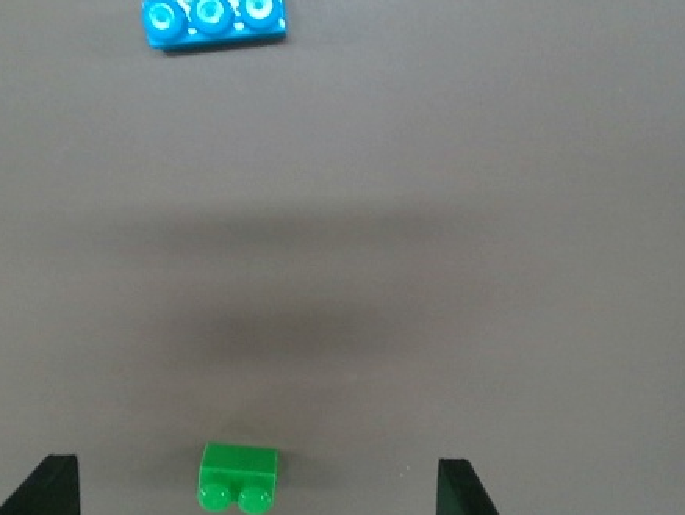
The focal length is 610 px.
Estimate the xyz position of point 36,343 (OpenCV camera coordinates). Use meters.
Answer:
(-0.255, 0.072, 0.488)

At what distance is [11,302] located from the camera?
477mm

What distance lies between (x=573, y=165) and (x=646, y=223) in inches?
3.14

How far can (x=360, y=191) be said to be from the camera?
1.557 feet

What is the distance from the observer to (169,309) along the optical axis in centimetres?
48.8

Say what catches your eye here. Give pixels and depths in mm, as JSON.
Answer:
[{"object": "green brick", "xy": [238, 478], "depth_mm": 488}]

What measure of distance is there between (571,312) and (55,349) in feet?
1.41

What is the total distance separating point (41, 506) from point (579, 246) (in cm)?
45.8

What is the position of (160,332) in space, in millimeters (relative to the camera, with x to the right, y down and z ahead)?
(-151, 62, 493)

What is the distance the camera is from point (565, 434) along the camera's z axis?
0.55 meters

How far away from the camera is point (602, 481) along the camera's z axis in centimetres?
56.6

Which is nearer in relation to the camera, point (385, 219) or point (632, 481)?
point (385, 219)

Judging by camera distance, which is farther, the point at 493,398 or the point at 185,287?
the point at 493,398

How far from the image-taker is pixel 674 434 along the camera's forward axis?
55.8 cm

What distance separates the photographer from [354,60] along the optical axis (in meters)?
0.45

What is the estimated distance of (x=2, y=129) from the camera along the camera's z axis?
43.9 cm

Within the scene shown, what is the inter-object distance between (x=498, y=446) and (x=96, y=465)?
355 millimetres
